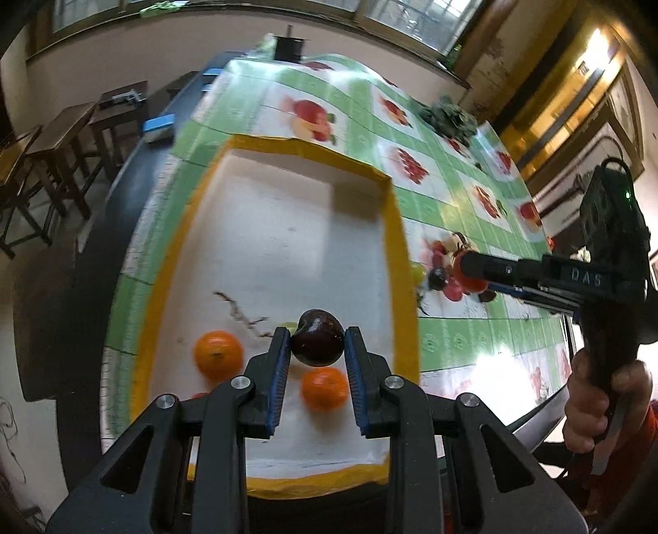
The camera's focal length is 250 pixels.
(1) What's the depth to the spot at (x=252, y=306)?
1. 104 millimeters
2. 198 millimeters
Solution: 2
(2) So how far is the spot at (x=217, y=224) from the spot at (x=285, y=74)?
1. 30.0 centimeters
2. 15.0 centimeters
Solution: 1
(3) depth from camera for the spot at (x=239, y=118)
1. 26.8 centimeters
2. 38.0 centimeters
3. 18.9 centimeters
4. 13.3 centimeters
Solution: 1
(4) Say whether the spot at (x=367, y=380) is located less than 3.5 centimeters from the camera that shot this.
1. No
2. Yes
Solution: 1
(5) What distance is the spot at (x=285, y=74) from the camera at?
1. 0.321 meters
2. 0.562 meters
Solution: 1
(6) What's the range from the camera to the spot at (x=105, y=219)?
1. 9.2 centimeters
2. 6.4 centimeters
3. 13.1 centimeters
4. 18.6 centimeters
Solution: 4
